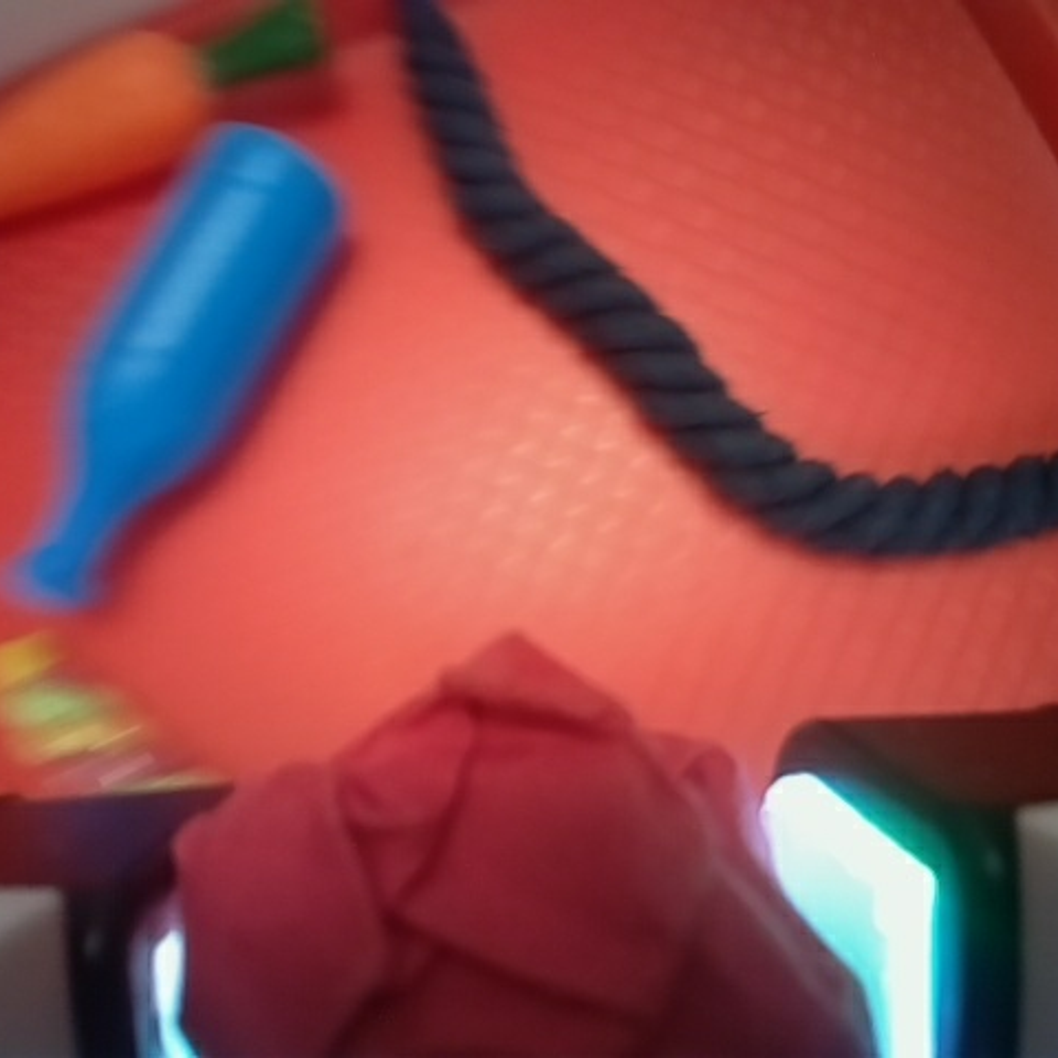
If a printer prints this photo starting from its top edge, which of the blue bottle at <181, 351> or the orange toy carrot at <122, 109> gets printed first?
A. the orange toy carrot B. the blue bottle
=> A. the orange toy carrot
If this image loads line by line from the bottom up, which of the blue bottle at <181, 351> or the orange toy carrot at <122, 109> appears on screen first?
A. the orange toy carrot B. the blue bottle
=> B. the blue bottle
